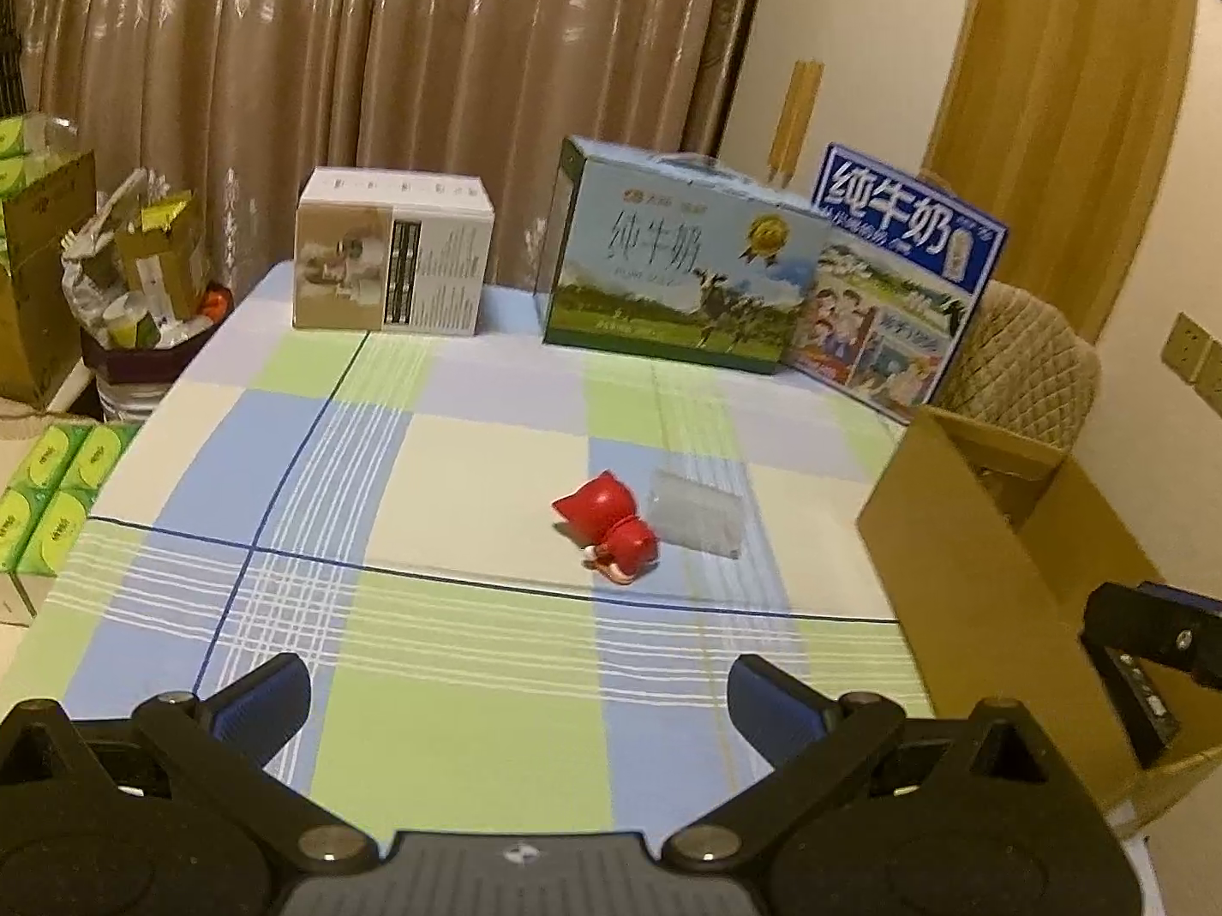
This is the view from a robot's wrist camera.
When sorting by increasing size, is it an error if the red toy comes earlier than the cardboard box near x=391, y=248? no
Which one could be packed into the other's tight-fitting case, the cardboard box near x=391, y=248 or the red toy? the red toy
Which side edge, left or right, would the cardboard box near x=391, y=248 leave the frame through if it took the shortest horizontal path out? left
